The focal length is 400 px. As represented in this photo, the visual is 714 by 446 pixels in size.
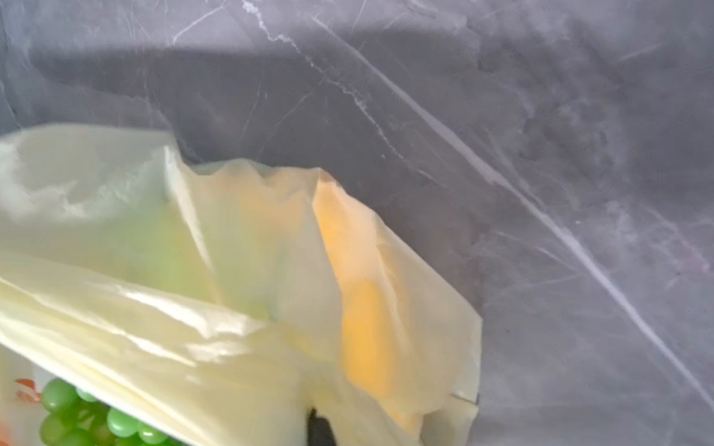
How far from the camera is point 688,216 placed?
0.553 ft

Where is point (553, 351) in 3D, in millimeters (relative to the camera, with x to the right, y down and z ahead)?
(81, 51, 183)

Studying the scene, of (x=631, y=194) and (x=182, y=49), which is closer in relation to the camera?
(x=631, y=194)

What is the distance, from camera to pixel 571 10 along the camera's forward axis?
0.177 m

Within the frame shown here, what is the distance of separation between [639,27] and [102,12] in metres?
0.312

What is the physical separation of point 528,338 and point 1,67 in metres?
0.428

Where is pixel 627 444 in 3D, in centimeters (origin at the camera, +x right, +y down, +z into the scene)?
(10.5, 8.3, 17.7)

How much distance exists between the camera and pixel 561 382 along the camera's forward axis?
0.183m

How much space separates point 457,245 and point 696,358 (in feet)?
0.301

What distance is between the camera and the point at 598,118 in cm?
17.6

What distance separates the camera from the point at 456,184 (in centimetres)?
19.2

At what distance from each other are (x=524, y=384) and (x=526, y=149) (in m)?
0.096

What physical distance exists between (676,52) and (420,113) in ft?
0.312

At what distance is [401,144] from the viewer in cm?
19.9

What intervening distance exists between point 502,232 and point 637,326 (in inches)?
2.30

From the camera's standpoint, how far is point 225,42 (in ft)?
0.746

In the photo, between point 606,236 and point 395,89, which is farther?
point 395,89

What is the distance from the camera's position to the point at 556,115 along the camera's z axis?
18.0 cm

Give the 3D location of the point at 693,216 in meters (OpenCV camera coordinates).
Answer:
(0.124, -0.003, 0.168)

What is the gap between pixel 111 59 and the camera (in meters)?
0.257

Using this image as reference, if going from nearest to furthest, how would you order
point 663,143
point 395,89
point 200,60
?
point 663,143 → point 395,89 → point 200,60

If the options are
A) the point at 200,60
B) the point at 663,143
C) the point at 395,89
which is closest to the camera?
the point at 663,143
